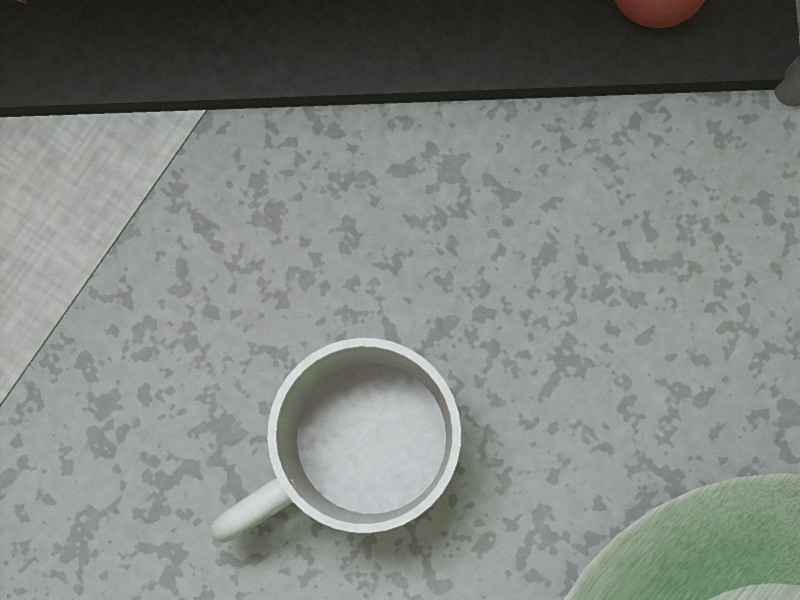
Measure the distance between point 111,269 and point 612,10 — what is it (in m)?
0.251

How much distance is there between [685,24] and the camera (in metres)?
0.485

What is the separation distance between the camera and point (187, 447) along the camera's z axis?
477 mm

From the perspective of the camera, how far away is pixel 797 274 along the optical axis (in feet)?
1.591

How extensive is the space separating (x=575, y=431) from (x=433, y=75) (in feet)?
0.552

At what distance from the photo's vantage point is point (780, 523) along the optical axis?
17.95 inches

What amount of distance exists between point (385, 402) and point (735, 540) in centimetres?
15.8

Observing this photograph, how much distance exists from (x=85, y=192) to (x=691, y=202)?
272 mm

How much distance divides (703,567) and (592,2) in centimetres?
25.0

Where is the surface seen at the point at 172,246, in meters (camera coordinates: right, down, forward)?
(-0.102, -0.024, 0.489)

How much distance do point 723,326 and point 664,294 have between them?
0.029 meters

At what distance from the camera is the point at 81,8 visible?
489mm

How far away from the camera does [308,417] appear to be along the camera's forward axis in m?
0.474

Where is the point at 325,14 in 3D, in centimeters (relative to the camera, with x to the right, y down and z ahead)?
(-3.3, -12.7, 48.7)

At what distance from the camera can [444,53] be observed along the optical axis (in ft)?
1.588

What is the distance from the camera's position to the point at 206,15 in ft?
1.600

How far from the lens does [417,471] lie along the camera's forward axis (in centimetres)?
47.0

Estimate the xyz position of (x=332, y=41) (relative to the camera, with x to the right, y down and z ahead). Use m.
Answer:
(-0.030, -0.115, 0.485)
